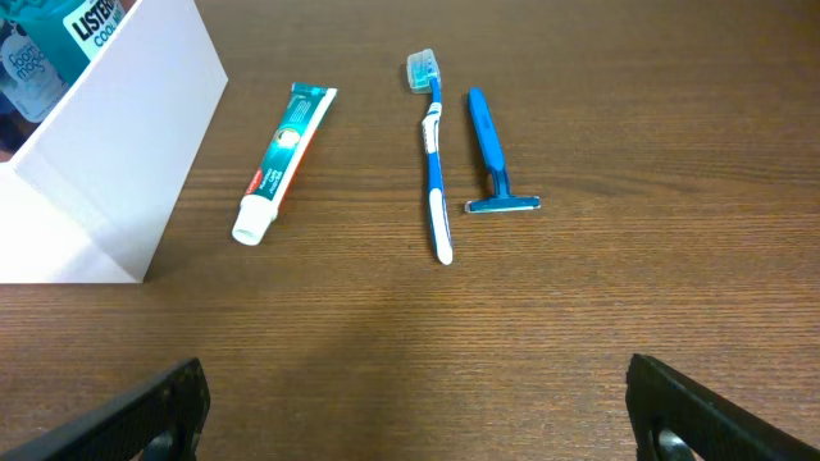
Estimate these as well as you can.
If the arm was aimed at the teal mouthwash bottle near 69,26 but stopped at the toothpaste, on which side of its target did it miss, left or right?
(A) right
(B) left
A
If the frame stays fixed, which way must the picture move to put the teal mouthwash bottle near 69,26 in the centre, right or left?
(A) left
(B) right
B
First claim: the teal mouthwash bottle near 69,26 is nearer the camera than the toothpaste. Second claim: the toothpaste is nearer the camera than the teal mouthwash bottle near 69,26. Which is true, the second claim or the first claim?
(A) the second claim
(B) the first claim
B
